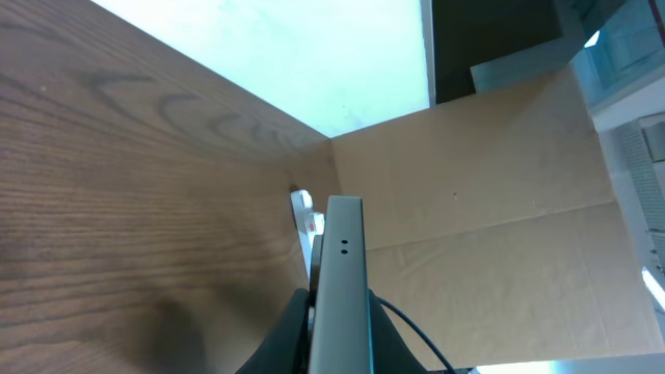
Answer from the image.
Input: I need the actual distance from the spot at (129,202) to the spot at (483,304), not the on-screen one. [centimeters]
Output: 99.5 centimeters.
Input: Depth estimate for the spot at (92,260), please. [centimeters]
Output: 30.6 centimeters.
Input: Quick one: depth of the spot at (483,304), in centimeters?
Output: 101.4 centimeters.
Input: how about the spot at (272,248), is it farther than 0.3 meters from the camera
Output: Yes.
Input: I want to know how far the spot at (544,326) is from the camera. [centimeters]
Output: 95.8 centimeters.
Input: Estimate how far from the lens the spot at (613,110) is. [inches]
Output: 99.3 inches.
